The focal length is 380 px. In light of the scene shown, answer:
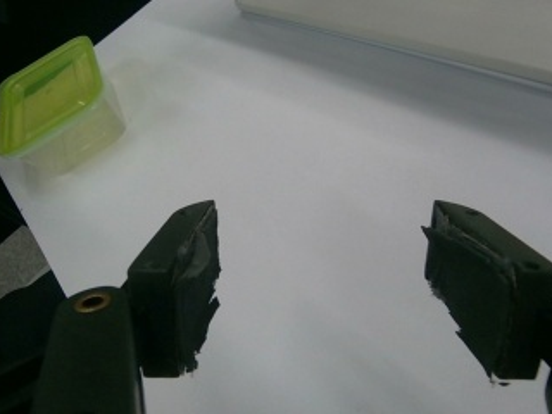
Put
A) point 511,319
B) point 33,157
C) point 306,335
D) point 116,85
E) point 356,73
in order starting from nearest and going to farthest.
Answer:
point 511,319
point 306,335
point 356,73
point 33,157
point 116,85

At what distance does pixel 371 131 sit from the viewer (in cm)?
26.0

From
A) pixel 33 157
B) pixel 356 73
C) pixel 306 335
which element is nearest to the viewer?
pixel 306 335

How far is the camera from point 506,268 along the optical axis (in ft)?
0.22

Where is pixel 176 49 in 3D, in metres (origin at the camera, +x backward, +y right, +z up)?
(-0.421, -0.110, 0.176)

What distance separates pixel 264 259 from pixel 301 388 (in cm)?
7.8

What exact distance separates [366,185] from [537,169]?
0.10m

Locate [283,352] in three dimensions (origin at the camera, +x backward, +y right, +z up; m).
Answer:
(-0.201, 0.004, -0.078)

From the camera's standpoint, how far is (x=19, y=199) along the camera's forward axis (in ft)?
1.20

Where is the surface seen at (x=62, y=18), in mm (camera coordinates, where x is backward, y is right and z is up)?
(-953, -532, 473)

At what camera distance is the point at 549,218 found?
187mm

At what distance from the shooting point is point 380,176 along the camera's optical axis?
9.35 inches

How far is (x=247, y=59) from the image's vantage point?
0.36m

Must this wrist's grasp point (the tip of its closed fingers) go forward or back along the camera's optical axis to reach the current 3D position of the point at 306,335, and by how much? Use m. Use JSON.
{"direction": "forward", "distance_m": 0.089}

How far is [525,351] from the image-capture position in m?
0.07

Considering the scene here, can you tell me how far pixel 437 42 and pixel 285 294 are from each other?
20.7cm

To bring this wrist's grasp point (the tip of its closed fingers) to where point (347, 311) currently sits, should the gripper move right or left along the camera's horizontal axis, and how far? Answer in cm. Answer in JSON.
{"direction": "right", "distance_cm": 2.5}

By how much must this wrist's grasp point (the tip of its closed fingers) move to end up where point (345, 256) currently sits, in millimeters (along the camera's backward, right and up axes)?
(-106, 28, -22)

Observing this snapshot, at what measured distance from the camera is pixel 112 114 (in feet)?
1.16

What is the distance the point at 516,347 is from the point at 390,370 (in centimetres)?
12.2

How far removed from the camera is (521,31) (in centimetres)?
24.0

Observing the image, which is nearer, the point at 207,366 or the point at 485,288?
the point at 485,288

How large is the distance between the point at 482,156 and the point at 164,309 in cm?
21.3

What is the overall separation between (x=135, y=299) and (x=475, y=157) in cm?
21.4

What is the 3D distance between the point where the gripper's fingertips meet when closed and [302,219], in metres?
0.13
